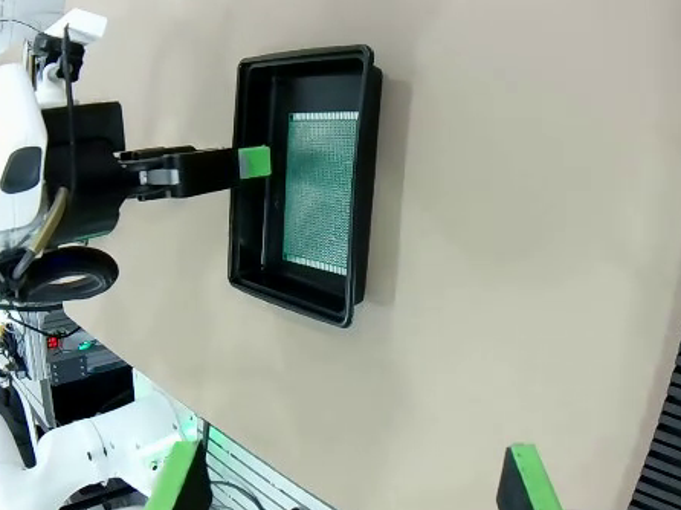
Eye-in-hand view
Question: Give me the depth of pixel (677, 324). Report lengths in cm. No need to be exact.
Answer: 24 cm.

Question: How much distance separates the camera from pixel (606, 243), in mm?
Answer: 269 mm.

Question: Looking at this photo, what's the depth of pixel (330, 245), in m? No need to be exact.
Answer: 0.41 m.

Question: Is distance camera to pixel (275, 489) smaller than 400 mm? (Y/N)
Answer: N.

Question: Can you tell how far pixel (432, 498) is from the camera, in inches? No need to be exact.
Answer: 14 in.

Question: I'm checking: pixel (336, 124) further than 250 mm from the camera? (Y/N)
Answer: Y.

